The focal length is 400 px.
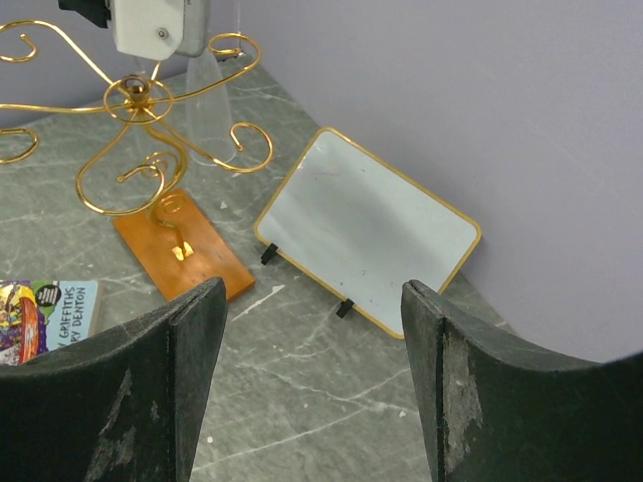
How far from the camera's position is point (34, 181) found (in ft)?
2.078

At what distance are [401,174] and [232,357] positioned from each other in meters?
0.368

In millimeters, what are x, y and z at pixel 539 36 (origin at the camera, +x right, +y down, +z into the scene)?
(231, -222, 430)

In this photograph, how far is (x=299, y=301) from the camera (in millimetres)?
621

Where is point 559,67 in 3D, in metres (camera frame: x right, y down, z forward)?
(0.253, -0.187, 0.429)

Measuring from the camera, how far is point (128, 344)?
0.261 ft

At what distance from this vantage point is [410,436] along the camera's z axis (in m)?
0.553

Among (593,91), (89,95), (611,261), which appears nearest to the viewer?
(593,91)

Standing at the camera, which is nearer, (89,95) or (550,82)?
(550,82)

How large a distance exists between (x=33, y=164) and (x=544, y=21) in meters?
0.765

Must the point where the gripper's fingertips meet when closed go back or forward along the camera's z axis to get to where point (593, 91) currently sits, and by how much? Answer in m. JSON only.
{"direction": "forward", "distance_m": 0.265}

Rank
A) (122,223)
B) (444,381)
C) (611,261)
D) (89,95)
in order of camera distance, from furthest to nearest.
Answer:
(89,95) → (122,223) → (611,261) → (444,381)

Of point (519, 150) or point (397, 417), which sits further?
point (397, 417)

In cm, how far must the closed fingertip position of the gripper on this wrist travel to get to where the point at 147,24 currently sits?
16.7

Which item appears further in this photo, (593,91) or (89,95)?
(89,95)

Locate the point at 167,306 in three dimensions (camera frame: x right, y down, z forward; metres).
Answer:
(-0.045, 0.019, 0.108)

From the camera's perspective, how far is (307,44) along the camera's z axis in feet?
2.381

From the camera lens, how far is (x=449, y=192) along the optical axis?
63.8 centimetres

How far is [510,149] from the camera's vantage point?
0.520 meters

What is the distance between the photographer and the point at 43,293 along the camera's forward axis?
1.738ft

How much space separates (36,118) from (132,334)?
81.4 cm

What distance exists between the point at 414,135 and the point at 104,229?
514 mm

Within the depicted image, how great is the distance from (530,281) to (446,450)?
1.877 feet

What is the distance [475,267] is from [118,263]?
576 mm

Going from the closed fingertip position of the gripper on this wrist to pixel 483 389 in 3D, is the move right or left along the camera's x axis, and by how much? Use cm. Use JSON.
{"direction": "right", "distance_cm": 3.3}

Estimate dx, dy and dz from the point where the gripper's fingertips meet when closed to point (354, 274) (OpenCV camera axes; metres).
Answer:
(0.042, 0.039, 0.461)

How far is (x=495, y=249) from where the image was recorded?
0.622 meters
